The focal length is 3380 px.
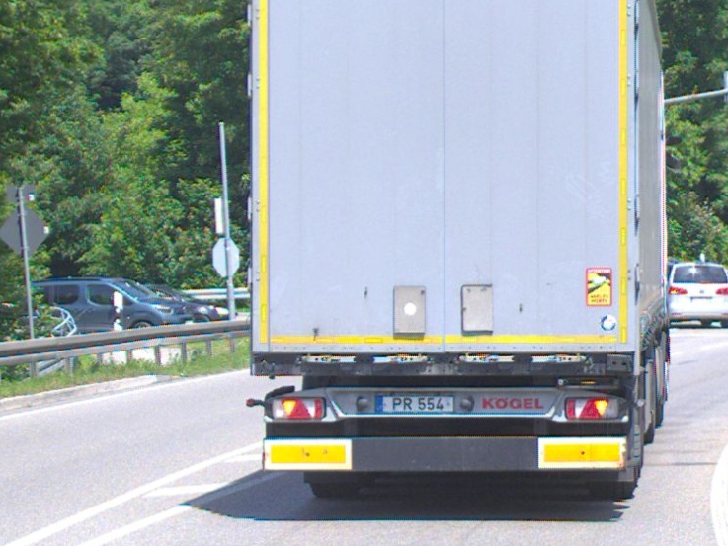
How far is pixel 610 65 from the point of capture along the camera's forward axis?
21.5m

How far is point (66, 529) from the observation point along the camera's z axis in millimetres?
21295

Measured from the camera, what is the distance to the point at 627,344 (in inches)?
850

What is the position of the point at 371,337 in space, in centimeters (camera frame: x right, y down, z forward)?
(5, 41, 2166)

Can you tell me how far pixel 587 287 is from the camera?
849 inches

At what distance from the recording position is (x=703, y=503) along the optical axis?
943 inches

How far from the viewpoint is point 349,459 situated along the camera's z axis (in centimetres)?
2181

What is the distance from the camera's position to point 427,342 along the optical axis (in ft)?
71.2

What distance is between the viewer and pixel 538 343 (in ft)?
70.9

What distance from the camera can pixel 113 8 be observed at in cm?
5260
